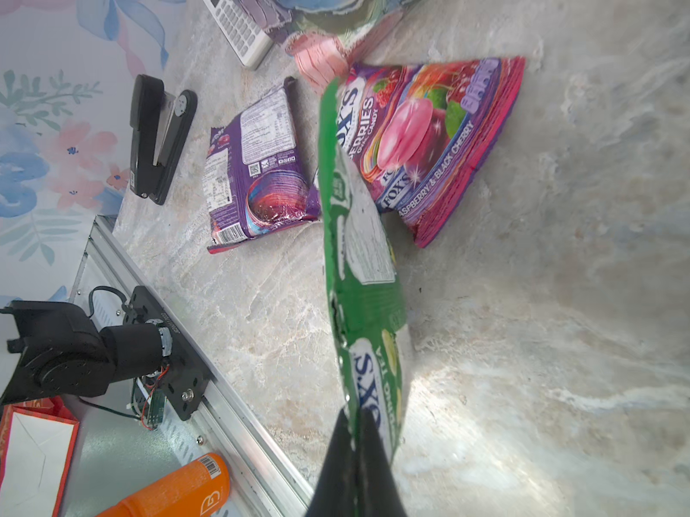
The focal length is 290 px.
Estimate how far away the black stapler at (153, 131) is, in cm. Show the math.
Real size ≈ 13.4 cm
Edges: (134, 192), (166, 92)
Size in pixels = √((166 − 134)² + (192 − 92)²) = 105 px
Distance from the camera = focal length × real size ÷ size in pixels = 290 × 13.4 ÷ 105 = 37.0 cm
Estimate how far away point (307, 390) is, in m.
0.280
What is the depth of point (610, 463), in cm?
17.1
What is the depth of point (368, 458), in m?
0.069
